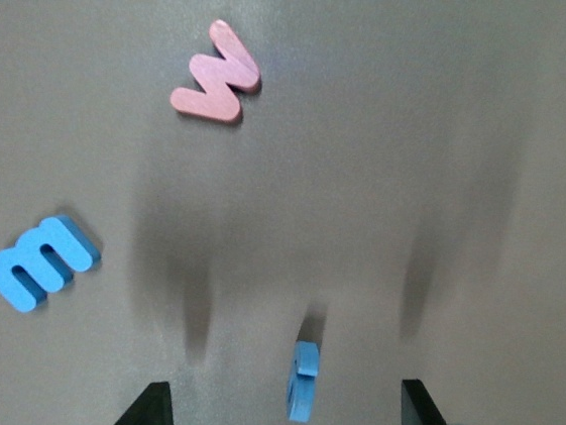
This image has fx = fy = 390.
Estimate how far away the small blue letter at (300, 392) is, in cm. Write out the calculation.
Real span ≈ 3.2 cm
Edges: (296, 421), (308, 341)
Span in pixels = √((308 − 296)² + (421 − 341)²) = 81 px
Distance from the camera = focal length × real span ÷ span in pixels = 390 × 3.2 ÷ 81 = 15.4 cm
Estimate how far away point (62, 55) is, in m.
0.142
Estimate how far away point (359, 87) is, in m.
0.156
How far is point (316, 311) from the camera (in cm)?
17.2
